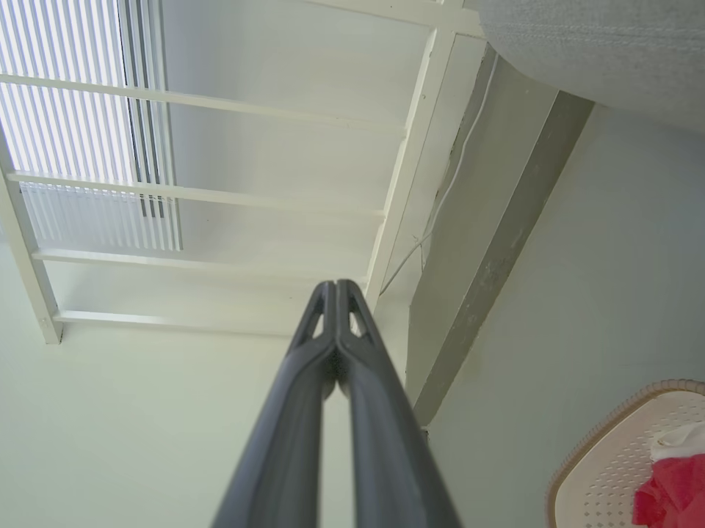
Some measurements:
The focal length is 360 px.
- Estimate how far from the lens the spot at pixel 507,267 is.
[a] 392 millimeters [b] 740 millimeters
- [b]
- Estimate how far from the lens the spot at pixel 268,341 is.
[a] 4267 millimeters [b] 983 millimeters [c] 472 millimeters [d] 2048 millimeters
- [b]
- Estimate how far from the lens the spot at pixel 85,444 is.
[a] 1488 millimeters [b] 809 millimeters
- [b]
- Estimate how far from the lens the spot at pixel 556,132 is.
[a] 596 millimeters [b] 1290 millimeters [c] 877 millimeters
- [a]
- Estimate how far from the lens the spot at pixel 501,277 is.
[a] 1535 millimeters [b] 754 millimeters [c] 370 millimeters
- [b]
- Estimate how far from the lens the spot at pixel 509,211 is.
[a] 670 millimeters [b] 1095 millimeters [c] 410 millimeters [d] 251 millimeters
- [a]
